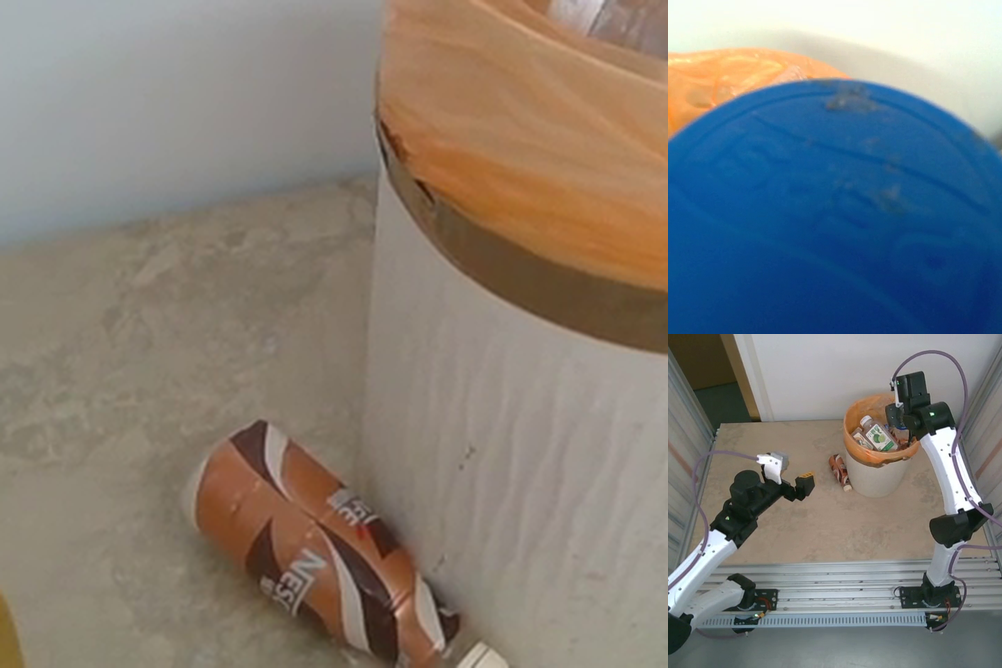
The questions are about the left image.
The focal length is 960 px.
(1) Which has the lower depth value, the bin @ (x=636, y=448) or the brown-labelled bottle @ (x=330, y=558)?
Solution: The bin.
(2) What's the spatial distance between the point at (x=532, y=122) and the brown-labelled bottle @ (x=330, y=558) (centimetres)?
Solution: 23 cm.
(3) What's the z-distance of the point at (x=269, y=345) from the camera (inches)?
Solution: 24 in.
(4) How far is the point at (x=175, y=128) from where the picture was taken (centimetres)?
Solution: 69 cm.
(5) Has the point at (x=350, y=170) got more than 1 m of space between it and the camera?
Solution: Nope.
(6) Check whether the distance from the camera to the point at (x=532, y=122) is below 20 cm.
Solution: Nope.
